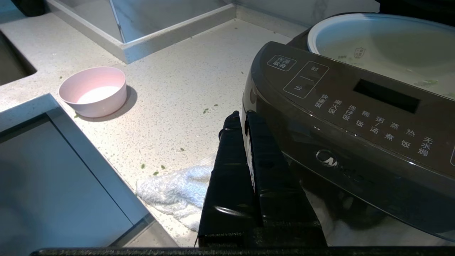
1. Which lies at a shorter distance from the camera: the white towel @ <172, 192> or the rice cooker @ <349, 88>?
The rice cooker is closer to the camera.
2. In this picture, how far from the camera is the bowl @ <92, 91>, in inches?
Somewhere near 18.8 inches.
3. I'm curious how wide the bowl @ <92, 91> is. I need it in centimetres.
Just about 11.4 centimetres.
